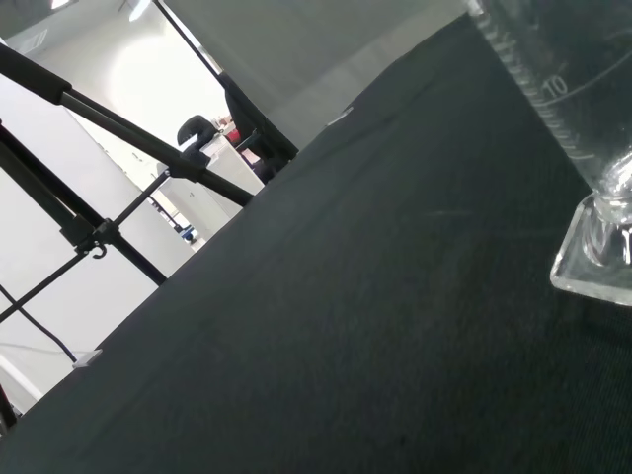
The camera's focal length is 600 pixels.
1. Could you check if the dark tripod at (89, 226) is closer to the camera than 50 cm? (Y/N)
N
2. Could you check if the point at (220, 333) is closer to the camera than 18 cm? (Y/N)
N
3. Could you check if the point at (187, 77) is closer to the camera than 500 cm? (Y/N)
N
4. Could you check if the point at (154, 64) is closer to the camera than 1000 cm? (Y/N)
Y
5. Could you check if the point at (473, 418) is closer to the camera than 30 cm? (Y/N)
Y
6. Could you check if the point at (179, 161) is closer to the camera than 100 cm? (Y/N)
Y
